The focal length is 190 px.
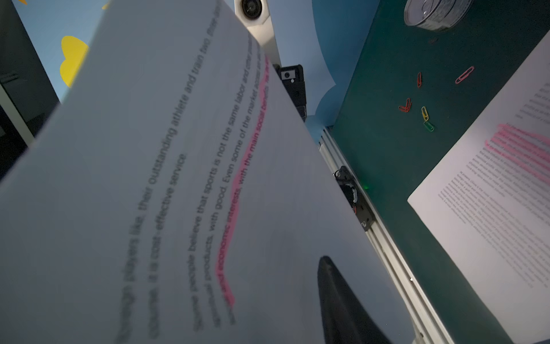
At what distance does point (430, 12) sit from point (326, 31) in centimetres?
32.3

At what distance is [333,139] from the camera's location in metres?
0.74

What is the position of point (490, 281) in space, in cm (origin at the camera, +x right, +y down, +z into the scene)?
(29.8, 15.7, 26.8)

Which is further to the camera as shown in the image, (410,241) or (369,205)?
(369,205)

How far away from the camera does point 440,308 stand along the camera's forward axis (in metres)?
0.33

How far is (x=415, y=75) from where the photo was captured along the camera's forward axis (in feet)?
1.33

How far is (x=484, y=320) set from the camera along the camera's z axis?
10.76 inches

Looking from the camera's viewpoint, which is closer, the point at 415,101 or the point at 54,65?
the point at 415,101

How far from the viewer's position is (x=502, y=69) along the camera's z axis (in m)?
0.27

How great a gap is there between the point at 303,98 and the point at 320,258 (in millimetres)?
164

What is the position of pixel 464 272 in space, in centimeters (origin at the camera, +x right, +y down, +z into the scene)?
(29.1, 16.2, 29.8)

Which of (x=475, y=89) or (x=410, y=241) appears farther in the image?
(x=410, y=241)

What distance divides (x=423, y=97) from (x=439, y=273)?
1.001 ft

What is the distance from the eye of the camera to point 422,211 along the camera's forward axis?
370mm

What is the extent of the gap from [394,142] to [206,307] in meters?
0.50

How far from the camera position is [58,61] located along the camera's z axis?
1.873 feet

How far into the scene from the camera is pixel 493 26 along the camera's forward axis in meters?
0.28
